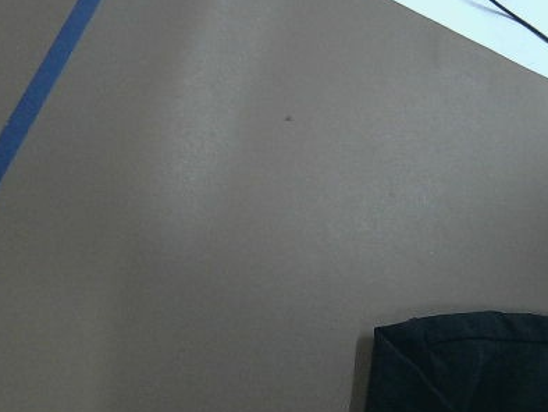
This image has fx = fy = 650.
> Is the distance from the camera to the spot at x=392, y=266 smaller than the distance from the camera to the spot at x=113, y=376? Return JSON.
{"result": false}
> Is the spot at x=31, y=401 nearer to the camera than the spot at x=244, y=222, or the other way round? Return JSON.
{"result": "spot at x=31, y=401"}
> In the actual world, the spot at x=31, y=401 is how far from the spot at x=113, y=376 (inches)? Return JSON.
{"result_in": 1.3}
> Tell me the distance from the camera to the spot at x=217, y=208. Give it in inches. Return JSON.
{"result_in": 12.6}
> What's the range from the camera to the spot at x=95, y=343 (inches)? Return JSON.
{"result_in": 11.0}
